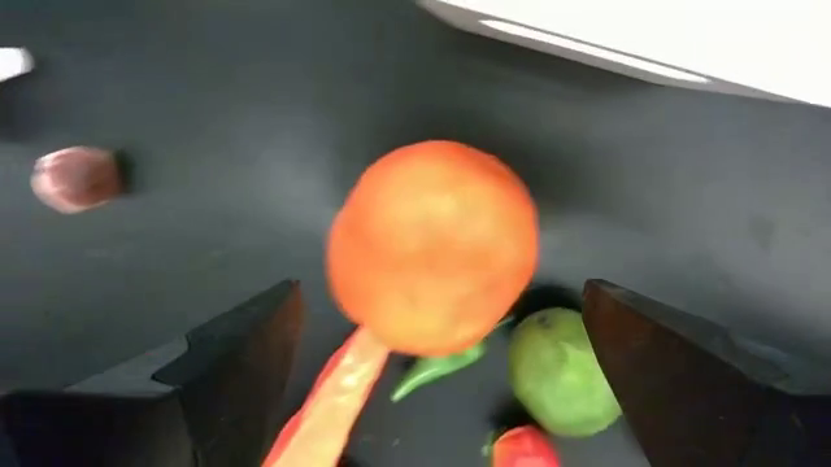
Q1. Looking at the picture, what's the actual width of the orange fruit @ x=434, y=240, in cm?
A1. approximately 6.4cm

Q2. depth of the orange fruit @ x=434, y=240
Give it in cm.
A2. approximately 12.7cm

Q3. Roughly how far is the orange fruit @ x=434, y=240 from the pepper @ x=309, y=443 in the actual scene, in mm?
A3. approximately 137mm

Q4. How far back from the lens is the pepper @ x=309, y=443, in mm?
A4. approximately 203mm

